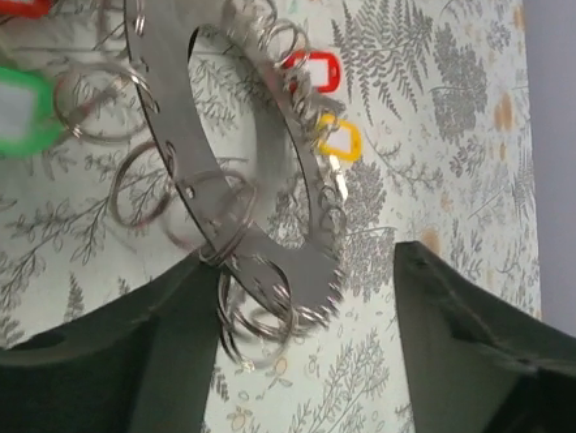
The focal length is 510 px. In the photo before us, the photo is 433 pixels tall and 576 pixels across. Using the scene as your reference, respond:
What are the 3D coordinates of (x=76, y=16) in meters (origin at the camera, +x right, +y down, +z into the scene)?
(-0.070, -0.066, 0.168)

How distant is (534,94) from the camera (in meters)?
0.700

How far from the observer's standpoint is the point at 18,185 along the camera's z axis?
6.12 inches

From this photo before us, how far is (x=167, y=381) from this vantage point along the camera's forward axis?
94 mm

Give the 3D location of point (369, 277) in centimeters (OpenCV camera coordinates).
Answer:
(5.1, 3.8, 31.8)

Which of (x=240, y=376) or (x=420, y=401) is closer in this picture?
(x=420, y=401)

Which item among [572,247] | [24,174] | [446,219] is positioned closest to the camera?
[24,174]

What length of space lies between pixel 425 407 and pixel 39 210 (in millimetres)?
125

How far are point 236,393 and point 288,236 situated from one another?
7.6cm

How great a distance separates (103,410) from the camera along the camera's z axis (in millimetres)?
68

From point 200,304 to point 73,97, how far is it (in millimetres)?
93

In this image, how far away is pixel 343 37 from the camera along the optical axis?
0.295 meters

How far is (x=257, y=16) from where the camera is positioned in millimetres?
233

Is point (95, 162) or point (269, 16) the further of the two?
point (269, 16)

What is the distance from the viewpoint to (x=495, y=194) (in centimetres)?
53.1

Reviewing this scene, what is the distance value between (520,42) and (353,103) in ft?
1.484

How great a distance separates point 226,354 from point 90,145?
0.342 feet

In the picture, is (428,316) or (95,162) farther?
(95,162)

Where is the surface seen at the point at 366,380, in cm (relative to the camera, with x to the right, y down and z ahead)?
(4.9, 10.1, 31.6)

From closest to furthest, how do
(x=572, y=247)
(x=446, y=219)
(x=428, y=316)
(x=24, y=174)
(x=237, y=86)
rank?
(x=428, y=316)
(x=24, y=174)
(x=237, y=86)
(x=446, y=219)
(x=572, y=247)

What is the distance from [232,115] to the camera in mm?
224

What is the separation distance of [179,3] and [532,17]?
2.219 feet

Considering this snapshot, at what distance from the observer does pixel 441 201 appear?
1.346ft
